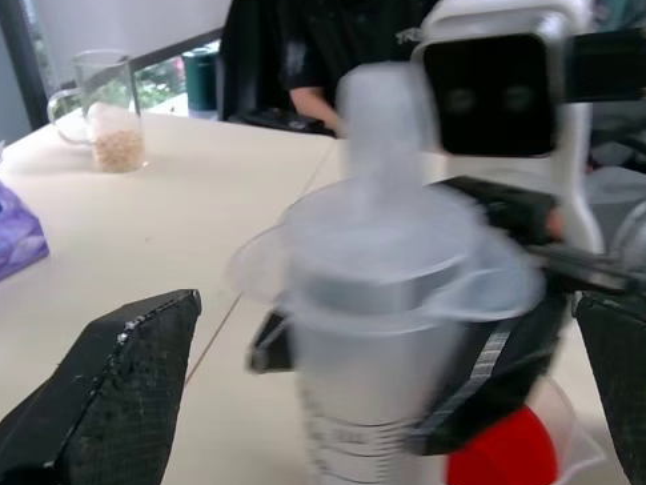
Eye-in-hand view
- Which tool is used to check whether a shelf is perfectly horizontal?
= A spirit level
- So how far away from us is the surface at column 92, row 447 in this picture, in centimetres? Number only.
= 6.1
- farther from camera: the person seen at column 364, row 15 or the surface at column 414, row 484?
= person seen at column 364, row 15
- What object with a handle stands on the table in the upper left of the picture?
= A clear pitcher
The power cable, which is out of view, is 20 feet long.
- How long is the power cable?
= 20 feet
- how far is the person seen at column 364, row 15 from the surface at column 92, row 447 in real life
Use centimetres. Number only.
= 110.4
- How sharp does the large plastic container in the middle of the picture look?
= Blurry
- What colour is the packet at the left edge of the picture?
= The packet is purple.
